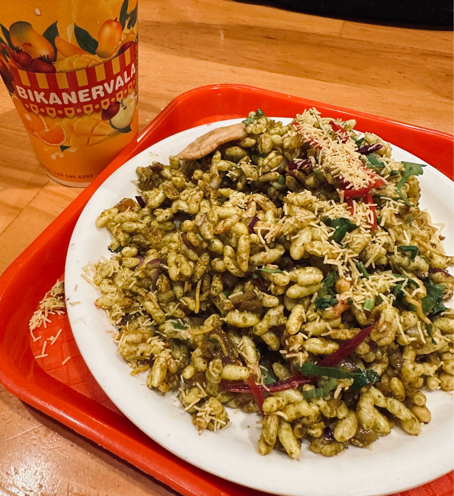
approx. length of the chopped cilantro leaf at (341, 374) - 40 millimetres.
